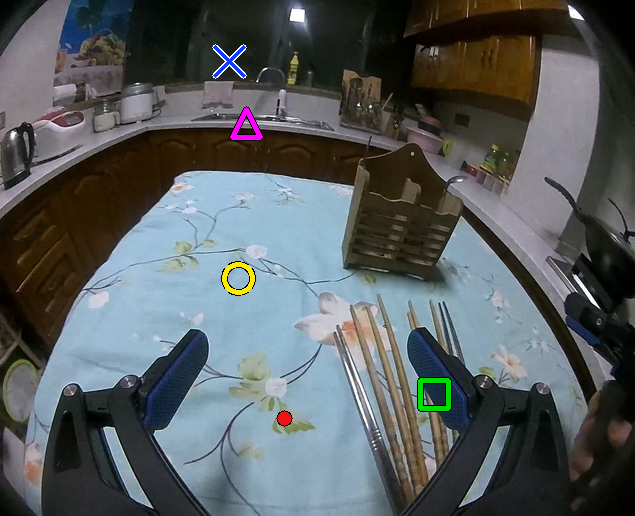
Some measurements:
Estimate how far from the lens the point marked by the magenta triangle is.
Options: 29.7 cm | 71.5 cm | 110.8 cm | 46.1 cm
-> 110.8 cm
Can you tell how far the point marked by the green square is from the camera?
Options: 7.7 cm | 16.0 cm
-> 7.7 cm
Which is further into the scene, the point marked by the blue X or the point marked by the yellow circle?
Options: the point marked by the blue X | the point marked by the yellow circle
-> the point marked by the blue X
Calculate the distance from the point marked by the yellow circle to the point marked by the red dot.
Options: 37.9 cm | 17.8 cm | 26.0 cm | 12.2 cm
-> 17.8 cm
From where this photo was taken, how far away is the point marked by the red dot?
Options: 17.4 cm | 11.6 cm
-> 17.4 cm
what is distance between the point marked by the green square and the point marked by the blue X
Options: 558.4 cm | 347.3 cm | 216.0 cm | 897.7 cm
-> 216.0 cm
